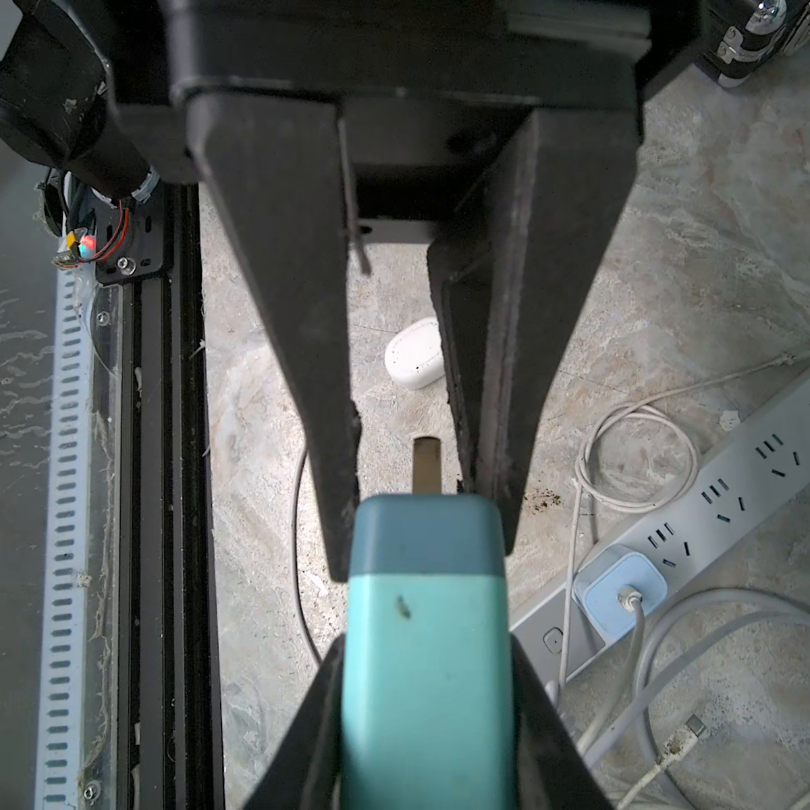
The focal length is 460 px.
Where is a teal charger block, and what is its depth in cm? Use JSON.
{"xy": [426, 665], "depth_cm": 7.2}
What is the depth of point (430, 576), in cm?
7.7
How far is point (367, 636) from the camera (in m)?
0.074
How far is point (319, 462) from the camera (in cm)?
8.6
